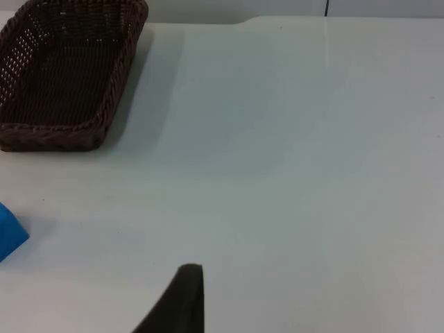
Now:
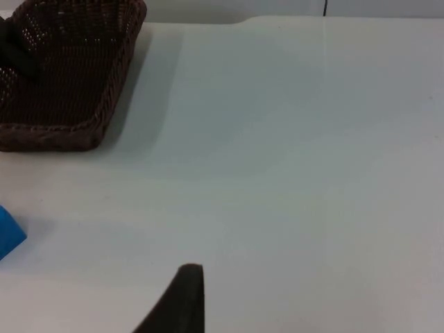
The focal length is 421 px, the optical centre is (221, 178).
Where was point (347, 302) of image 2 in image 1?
[349, 302]
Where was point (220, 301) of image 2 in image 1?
[222, 300]
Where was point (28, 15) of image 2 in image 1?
[30, 16]
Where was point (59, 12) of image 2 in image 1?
[61, 13]
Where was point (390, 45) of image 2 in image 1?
[392, 45]
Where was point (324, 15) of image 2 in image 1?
[325, 15]
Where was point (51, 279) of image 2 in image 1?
[54, 279]
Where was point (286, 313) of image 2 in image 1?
[287, 312]
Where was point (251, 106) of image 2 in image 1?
[252, 106]
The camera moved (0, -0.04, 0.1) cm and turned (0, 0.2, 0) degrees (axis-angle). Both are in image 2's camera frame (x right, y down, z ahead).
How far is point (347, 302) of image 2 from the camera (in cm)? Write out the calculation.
Match in image 1: (349, 302)
Lens distortion: small
Without the rotation = (349, 302) rotated by (0, -0.2, 0) degrees = (347, 302)
Parallax in x = 347 - 347 = 0 px, too small to triangulate
Depth ≈ 39.1 cm
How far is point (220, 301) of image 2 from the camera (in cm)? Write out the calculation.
Match in image 1: (222, 300)
Lens distortion: small
Without the rotation = (222, 300) rotated by (0, -0.2, 0) degrees = (221, 300)
Parallax in x = 221 - 220 = 1 px, too small to triangulate
Depth ≈ 39.7 cm
